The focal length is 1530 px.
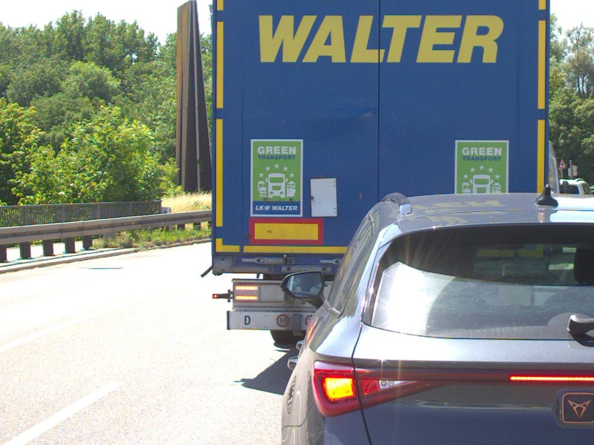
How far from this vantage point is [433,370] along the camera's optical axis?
4240 mm

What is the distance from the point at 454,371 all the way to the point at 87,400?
21.9ft

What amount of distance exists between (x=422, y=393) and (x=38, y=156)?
140ft

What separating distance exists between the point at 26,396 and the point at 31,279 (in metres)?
13.8

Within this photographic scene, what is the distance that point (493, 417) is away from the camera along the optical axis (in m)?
4.17

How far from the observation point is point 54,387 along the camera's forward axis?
37.5 ft

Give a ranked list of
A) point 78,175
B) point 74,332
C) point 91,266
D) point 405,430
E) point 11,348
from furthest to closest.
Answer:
point 78,175 > point 91,266 > point 74,332 > point 11,348 > point 405,430

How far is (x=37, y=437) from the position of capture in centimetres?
908

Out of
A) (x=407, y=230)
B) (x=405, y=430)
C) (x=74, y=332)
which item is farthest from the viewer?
(x=74, y=332)

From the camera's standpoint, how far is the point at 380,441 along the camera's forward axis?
4.26 m

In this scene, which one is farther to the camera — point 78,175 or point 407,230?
point 78,175

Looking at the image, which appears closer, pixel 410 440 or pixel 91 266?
pixel 410 440

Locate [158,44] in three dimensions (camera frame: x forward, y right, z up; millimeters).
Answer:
(11608, -1050, 1337)

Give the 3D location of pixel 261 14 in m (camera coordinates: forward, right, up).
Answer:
(11.62, -0.27, 1.57)

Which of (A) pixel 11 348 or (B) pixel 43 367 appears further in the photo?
(A) pixel 11 348

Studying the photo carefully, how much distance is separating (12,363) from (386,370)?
30.0ft

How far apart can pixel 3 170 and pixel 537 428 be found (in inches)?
1687

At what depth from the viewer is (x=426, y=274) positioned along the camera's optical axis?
460cm

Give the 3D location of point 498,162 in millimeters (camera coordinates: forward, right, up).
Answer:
(11391, 1507, 446)

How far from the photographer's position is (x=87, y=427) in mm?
9496

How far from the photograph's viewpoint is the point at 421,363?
4.23m

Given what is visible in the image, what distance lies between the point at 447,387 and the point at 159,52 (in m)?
7.84

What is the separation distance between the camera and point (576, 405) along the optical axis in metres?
4.22
